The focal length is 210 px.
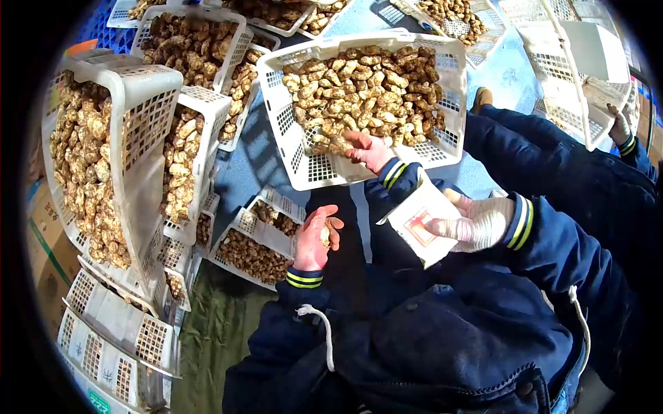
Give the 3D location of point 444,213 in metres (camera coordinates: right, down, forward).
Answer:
(0.129, 0.009, 0.263)

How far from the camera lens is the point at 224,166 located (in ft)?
3.066

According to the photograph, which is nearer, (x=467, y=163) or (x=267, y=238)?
(x=267, y=238)

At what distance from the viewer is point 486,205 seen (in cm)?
25.4

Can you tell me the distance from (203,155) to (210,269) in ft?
4.228

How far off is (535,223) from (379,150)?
30.9 centimetres

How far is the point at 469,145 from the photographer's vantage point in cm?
64.8

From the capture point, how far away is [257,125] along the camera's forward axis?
0.861m

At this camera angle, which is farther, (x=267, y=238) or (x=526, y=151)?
(x=267, y=238)

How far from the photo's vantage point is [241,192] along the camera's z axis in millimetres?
1052

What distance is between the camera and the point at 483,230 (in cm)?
22.1

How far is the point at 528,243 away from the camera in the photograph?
192 mm

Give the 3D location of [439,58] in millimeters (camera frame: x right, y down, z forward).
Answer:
(251, -403, 430)

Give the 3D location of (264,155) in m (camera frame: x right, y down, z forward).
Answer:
(-0.404, -0.256, 0.968)

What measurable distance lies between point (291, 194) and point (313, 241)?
838 millimetres

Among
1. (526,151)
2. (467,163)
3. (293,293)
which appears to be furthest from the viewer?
(467,163)

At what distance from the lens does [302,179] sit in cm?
54.5

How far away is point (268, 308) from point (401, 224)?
0.271 meters

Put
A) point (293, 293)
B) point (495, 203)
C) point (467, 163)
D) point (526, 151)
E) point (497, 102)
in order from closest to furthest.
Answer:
1. point (495, 203)
2. point (293, 293)
3. point (526, 151)
4. point (497, 102)
5. point (467, 163)

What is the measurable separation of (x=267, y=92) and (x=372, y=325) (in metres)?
0.470

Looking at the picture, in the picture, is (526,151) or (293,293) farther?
(526,151)

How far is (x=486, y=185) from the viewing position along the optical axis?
1184mm

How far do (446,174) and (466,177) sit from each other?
0.201 m
